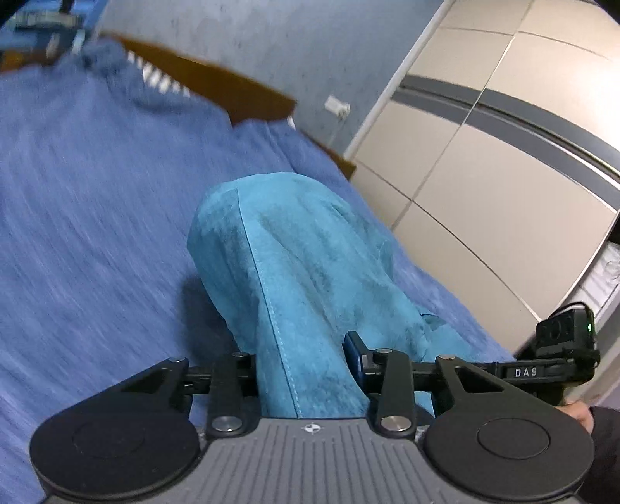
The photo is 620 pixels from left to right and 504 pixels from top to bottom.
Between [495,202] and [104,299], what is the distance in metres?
1.431

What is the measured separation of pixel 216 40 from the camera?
133.3 cm

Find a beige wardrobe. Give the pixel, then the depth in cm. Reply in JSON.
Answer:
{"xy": [496, 186], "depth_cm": 115.4}

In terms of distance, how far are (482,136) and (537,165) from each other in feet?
1.193

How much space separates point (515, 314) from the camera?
38.90 inches

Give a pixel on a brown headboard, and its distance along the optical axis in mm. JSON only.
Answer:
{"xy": [232, 89], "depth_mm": 1514}

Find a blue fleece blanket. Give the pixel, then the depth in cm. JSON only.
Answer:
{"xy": [85, 217], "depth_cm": 26.4}

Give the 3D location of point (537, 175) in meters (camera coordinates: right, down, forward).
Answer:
(0.991, -0.380, 0.972)

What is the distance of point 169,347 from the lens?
215 mm

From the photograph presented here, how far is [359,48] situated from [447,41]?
0.669 m

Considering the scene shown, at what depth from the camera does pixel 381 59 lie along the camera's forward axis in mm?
1823

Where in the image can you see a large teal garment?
(310, 263)

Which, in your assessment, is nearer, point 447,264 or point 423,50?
point 447,264

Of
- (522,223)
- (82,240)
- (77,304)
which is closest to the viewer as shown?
(77,304)

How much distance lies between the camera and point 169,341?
0.220 m

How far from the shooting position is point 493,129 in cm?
117.9

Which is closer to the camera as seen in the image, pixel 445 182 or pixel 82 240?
pixel 82 240

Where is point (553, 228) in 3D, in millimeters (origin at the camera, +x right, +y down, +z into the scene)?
(982, -128, 892)

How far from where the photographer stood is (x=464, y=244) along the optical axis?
1258 millimetres

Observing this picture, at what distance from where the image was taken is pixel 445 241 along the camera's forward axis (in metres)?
1.342

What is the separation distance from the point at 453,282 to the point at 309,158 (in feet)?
2.867
